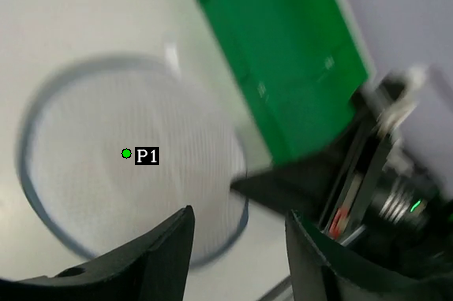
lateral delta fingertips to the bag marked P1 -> From here, 7.4 centimetres left.
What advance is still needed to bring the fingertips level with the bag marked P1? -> Approximately 5.5 centimetres.
